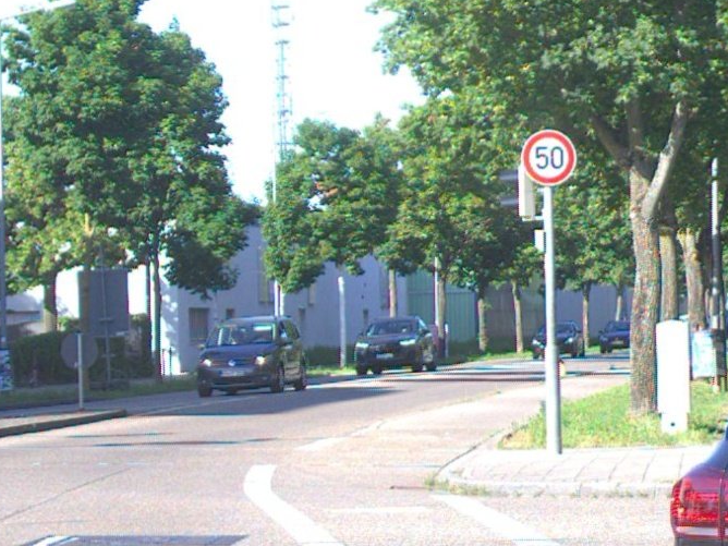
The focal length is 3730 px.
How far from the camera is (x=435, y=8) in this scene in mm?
49792

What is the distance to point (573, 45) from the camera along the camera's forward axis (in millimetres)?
49766

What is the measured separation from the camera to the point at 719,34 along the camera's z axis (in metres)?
48.7

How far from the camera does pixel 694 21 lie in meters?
48.8

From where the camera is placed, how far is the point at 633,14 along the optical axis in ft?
165

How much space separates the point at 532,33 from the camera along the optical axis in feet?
163

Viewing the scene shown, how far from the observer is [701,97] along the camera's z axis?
53.3m
